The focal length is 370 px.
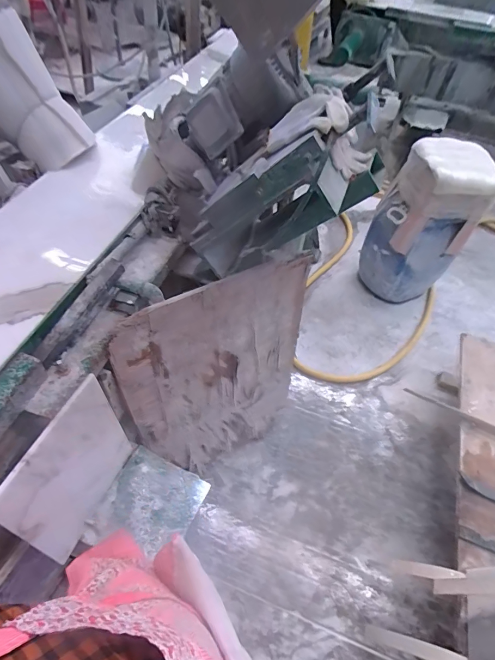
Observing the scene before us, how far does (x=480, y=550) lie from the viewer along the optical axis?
986 mm

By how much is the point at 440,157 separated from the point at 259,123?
1.042 m

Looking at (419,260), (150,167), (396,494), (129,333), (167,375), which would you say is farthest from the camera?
(419,260)

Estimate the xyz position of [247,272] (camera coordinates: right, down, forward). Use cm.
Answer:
(-0.2, -12.5, 90.4)

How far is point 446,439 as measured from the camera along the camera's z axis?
4.924 ft

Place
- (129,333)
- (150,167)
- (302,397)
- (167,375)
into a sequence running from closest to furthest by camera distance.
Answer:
(129,333)
(167,375)
(150,167)
(302,397)

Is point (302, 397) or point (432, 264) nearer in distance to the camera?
point (302, 397)

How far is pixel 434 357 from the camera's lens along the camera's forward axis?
5.719 ft

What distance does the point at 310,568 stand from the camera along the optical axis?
111.3 centimetres

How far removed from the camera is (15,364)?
654mm

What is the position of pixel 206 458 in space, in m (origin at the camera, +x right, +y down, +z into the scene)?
(-0.149, 0.467, 1.271)

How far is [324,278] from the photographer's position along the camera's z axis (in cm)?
215.0

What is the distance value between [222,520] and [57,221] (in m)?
1.052

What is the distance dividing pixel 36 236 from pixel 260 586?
1173mm

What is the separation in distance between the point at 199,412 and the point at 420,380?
1.075m

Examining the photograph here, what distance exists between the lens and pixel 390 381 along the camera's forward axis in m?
1.684

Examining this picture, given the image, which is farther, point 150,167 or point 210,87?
point 150,167

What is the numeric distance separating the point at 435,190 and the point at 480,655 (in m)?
1.543

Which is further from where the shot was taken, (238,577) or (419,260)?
(419,260)

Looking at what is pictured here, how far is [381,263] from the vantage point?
1.882 meters

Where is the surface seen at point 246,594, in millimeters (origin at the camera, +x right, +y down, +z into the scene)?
(-3, 838, 1058)

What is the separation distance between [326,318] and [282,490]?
3.007 ft

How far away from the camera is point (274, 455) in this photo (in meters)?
1.382
